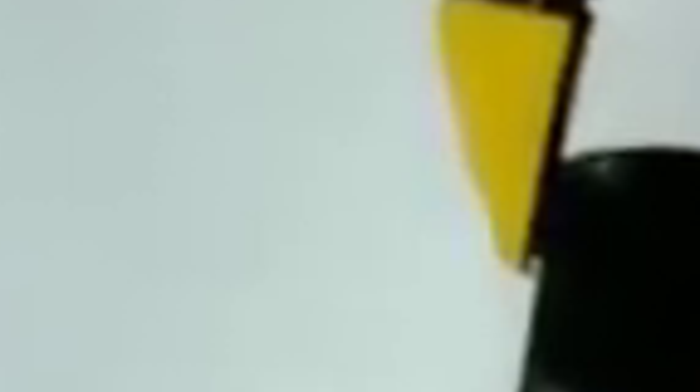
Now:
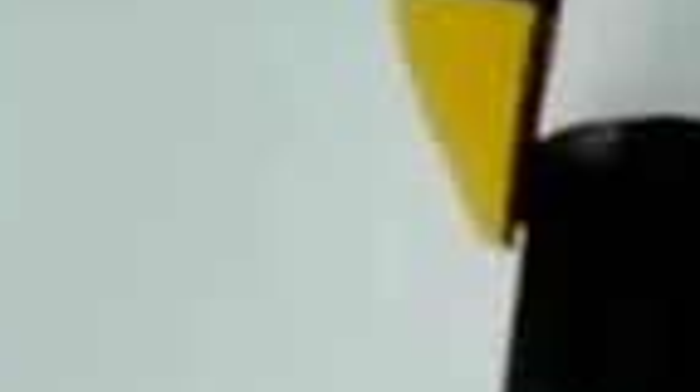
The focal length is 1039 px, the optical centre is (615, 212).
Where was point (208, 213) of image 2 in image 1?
[115, 297]
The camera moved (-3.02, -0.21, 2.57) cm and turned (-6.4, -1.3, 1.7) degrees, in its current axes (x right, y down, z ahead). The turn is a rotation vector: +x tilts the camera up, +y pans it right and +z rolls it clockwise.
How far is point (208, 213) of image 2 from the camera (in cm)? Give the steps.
Same point in image 1: (115, 297)
Lens distortion: too large to triangulate
Depth by eye ≈ 22.2 cm
